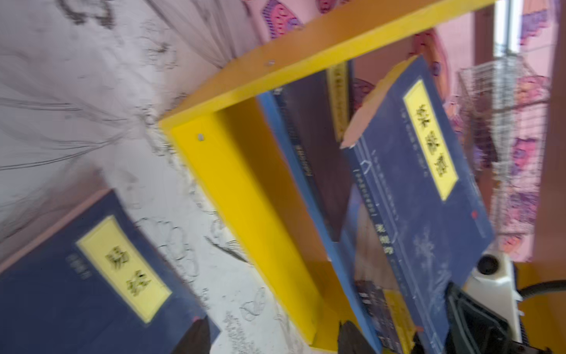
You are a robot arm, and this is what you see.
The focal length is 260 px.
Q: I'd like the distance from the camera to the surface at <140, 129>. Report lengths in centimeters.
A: Roughly 27.2 cm.
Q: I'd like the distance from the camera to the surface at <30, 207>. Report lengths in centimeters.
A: Roughly 18.3 cm.
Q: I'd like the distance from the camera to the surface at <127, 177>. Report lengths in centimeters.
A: Roughly 25.2 cm.
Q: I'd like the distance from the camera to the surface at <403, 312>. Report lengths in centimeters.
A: Roughly 36.4 cm.
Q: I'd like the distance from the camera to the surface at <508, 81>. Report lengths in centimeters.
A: Roughly 47.8 cm.
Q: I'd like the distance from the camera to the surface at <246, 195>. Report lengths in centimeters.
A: Roughly 40.0 cm.
